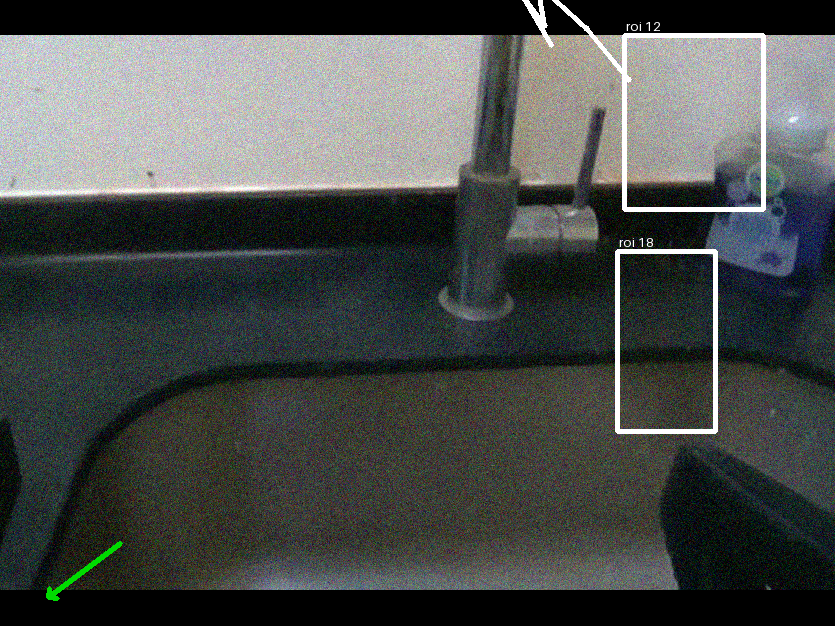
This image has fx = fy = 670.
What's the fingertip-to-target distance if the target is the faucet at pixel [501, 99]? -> approx. 33.0 cm
